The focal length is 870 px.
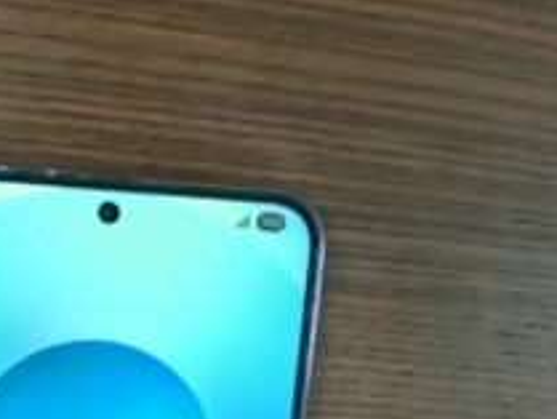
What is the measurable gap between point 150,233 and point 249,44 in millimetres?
37

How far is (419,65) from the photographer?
159mm

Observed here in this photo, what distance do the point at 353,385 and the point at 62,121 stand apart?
0.230 ft

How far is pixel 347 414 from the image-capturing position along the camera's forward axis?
0.522 ft

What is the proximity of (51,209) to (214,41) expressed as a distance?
4.0 centimetres

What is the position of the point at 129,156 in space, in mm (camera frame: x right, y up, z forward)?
(-26, 9, 145)

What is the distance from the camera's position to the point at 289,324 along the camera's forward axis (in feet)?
0.482

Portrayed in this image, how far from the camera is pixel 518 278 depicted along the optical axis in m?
0.167

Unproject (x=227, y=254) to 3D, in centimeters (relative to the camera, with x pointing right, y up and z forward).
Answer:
(-0.9, -0.7, 14.1)

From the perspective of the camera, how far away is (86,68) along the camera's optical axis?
0.142 m

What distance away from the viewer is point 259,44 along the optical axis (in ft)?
0.493

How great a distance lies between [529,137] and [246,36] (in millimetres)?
56

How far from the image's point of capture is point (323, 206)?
0.511 feet

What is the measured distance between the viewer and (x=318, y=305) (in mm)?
153

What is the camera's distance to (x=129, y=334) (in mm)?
138

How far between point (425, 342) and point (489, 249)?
2.1cm

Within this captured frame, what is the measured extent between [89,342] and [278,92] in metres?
0.054

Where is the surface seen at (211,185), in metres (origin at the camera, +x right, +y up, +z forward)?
(-0.012, 0.004, 0.149)
